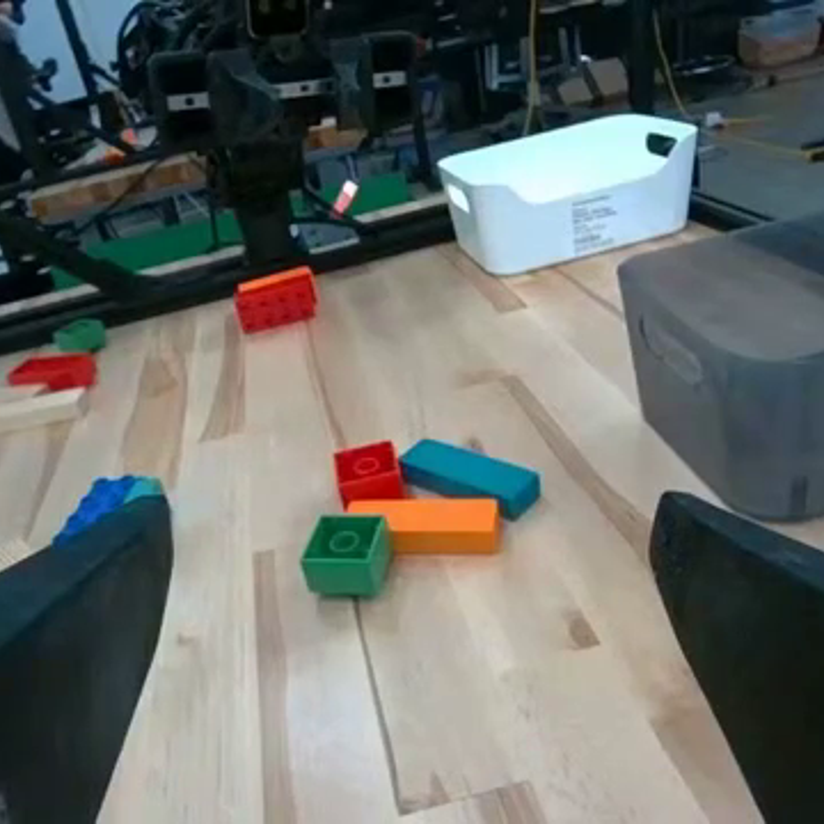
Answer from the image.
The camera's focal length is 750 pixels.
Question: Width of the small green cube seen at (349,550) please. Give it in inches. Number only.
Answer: 1.5

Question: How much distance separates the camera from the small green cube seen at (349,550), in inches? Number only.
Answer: 12.8

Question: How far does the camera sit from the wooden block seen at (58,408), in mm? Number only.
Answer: 559

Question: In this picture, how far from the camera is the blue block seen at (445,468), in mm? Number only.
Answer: 378

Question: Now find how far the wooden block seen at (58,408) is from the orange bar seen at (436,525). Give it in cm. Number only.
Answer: 34.7

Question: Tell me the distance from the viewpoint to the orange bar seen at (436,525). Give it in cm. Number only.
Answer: 33.8

